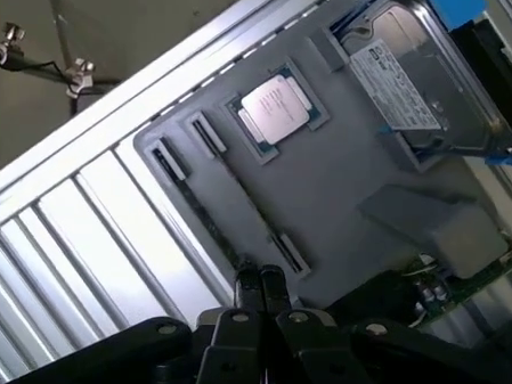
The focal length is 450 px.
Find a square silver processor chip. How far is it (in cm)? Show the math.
Pixel: (277, 107)
Edges: (246, 128), (302, 91)
Size in the image = √((302 − 246)² + (128 − 91)²) = 67 px
True size ≈ 5.0 cm
Depth = focal length × true size / size in the image = 450 × 5.0 / 67 = 33.6 cm
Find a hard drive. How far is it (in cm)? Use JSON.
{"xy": [454, 97], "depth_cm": 21.8}
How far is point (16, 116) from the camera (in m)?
1.223
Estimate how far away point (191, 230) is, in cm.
35.6
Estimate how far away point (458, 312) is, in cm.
36.0
